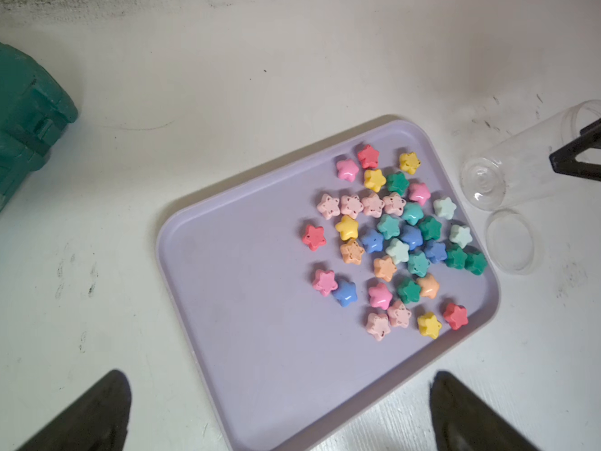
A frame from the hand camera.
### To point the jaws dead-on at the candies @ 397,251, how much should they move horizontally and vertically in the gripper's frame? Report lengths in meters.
Go 0.116 m to the right and 0.079 m down.

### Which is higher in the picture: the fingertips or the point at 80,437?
The fingertips are higher in the picture.

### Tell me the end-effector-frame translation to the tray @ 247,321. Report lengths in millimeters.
Measured from the fingertips in the gripper's frame, the tray @ 247,321 lies 31 mm to the left, 116 mm down and 142 mm forward.

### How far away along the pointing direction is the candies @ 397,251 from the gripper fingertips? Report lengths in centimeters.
I'd say 19.3 cm.

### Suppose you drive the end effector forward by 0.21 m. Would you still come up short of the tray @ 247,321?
nope

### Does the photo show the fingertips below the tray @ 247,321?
Yep.

